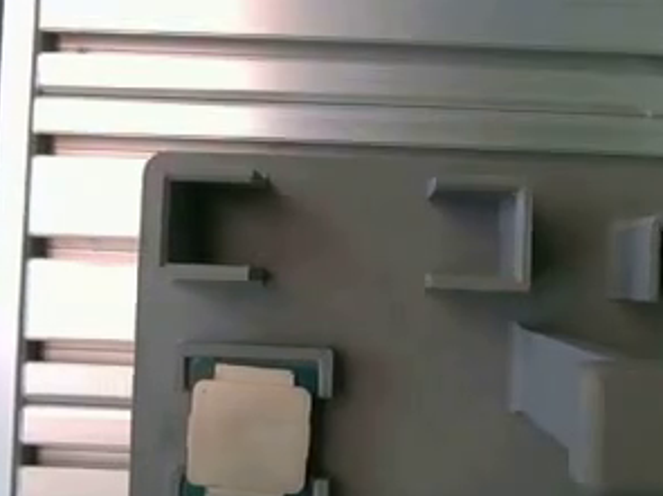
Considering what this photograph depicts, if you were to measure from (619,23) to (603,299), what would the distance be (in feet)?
0.35

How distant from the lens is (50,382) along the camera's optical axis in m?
0.35

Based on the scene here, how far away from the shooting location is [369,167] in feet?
1.11

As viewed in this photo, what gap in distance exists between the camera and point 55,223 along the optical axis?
34.9 cm

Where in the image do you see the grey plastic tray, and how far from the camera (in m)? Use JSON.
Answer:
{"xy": [394, 411], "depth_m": 0.334}

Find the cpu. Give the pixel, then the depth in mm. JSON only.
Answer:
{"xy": [252, 436], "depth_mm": 321}

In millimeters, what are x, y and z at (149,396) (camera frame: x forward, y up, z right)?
(338, -56, -68)

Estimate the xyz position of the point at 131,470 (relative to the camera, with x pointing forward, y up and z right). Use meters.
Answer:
(0.339, -0.084, -0.075)

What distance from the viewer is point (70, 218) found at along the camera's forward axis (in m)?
0.35

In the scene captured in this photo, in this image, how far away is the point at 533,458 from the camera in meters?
0.33

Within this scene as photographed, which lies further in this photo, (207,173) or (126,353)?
(126,353)

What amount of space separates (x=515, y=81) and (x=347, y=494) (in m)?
0.17

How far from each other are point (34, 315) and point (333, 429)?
0.406 feet

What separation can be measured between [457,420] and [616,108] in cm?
13.4

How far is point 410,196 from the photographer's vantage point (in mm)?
336

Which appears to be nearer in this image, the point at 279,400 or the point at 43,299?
the point at 279,400

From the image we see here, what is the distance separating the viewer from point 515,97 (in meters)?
0.34

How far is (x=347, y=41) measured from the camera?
0.34 m
